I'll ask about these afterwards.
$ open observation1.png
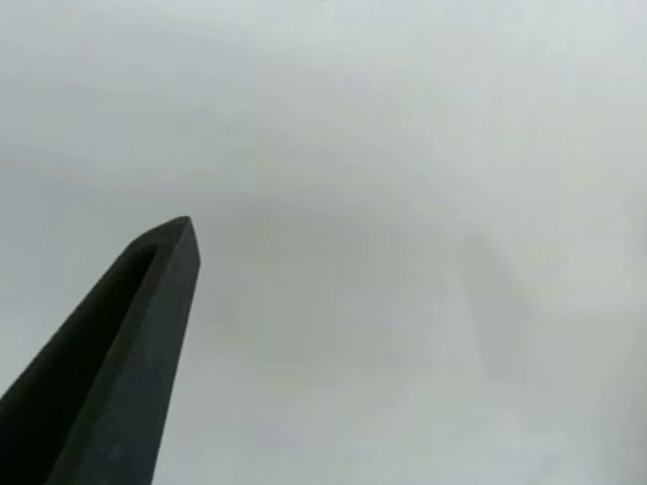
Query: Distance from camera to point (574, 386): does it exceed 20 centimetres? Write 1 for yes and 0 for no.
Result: 1
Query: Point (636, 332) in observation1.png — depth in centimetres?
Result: 31.9 centimetres
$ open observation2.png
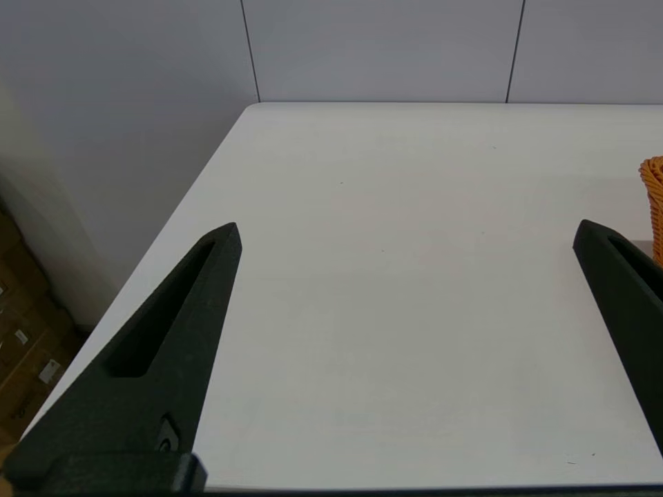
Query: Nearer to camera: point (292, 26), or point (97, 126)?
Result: point (292, 26)
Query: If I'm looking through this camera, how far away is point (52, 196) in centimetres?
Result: 97.6 centimetres
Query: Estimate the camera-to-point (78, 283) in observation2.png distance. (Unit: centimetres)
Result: 115.3 centimetres
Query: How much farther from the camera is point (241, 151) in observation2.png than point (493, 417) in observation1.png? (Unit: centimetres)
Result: 28.7 centimetres
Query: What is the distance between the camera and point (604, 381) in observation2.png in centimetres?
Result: 29.9 centimetres
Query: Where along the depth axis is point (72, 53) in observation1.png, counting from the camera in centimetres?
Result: 26.3 centimetres
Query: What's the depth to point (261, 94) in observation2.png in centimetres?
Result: 72.8 centimetres
